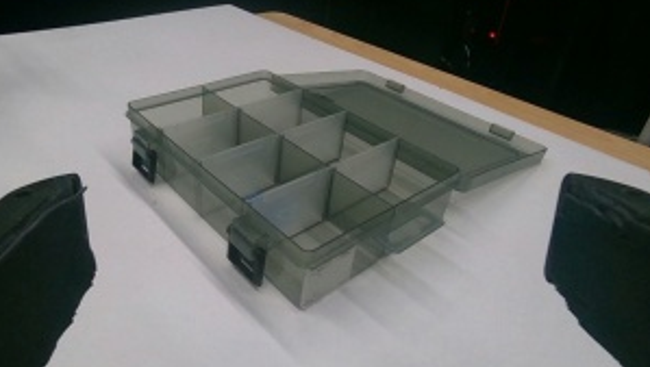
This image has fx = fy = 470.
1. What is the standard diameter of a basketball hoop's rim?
A standard basketball rim is 18 inches (about 46 cm) across on the inside.
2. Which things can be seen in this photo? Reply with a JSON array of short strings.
["translucent grey compartment box with its lid open", "white table covering", "wooden table edge", "two dark gripper fingers", "small red light"]
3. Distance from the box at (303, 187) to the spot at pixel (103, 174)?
Roughly 151 mm
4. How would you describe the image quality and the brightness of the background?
The image is somewhat soft and grainy, and the background is very dark.
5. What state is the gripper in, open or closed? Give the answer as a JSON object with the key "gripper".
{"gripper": "open"}
